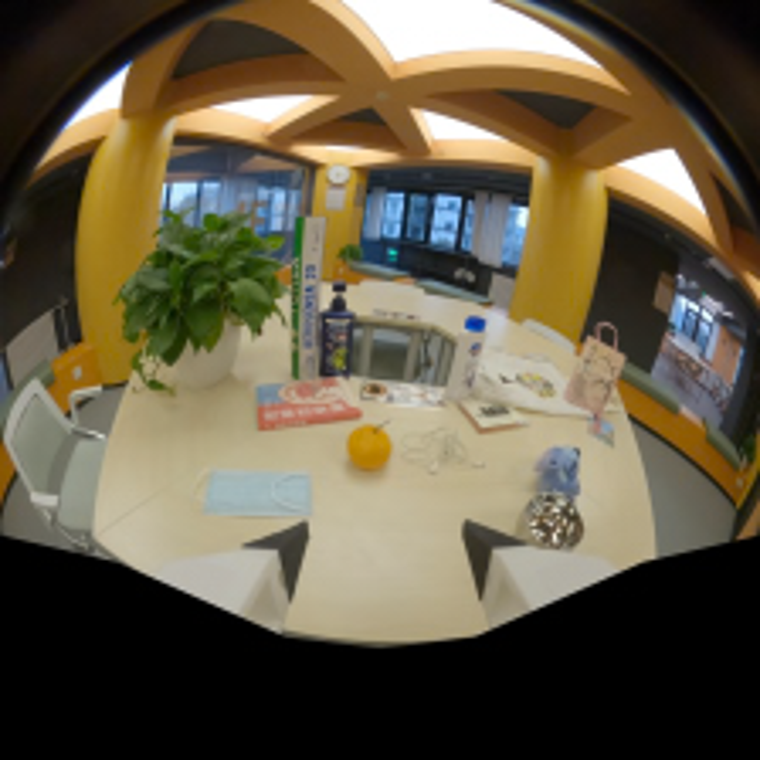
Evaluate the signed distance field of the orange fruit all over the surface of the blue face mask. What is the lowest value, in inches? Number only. 3
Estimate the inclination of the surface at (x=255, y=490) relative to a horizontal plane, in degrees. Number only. 0
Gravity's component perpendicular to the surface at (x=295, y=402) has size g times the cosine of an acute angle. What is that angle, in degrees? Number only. 1
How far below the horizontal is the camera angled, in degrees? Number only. 29
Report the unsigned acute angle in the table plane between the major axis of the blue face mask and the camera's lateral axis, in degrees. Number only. 13
